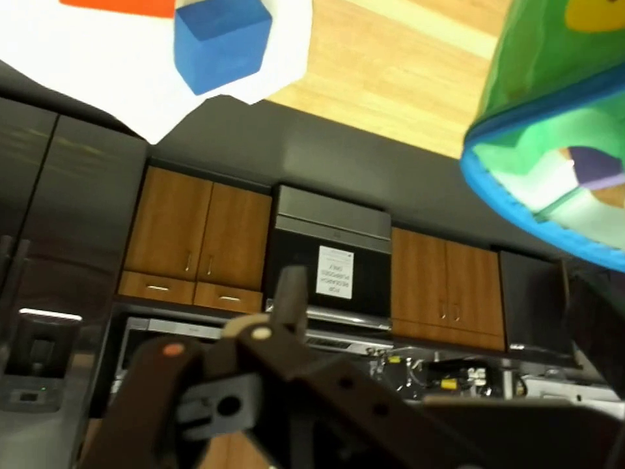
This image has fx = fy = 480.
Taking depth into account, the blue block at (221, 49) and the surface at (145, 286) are 7.1 feet apart.
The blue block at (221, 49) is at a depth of 1.4 feet.
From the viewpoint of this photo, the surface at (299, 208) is 8.9 feet away.
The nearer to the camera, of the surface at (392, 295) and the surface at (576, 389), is the surface at (392, 295).
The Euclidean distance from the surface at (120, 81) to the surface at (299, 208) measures 7.3 feet.
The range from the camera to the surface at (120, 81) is 1.6 feet.
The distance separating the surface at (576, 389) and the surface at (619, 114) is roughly 12.0 feet.
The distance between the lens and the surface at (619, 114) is 0.5 feet.
